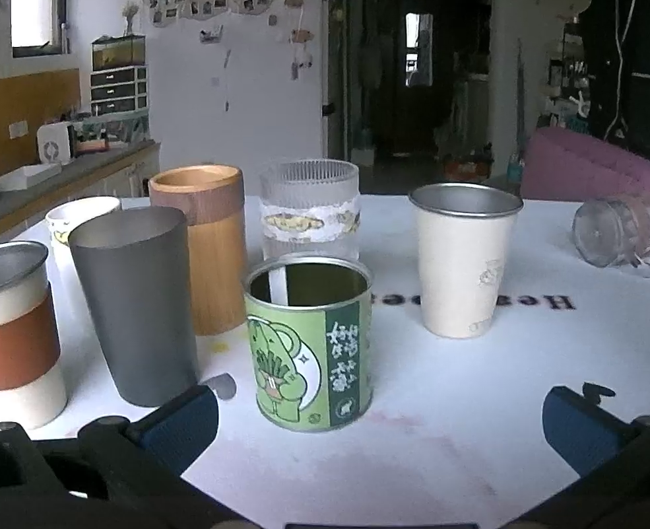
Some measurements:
Which one is more distant from the lens: pixel (623, 36) or pixel (132, 126)?
Answer:
Pixel (132, 126), I'd say.
Find the green tin. Give the pixel, then the depth in feet.
Answer:
(309, 342), 0.8 feet
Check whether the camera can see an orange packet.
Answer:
no
